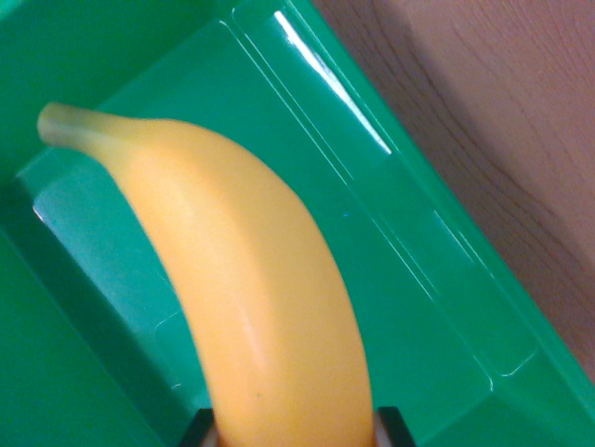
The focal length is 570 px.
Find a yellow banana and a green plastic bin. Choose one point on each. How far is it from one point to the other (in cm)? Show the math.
Yellow banana: pixel (240, 246), depth ≈ 11.8 cm
Green plastic bin: pixel (99, 367), depth ≈ 43.0 cm
Gap across the image ≈ 17.0 cm
Depth gap = 43.0 − 11.8 = 31.2 cm
Straight-line distance = √(gap across the image² + depth gap²) = √(17.0² + 31.2²) = 35.5 cm
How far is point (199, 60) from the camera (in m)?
0.421
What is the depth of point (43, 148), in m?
0.425
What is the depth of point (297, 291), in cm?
12.0
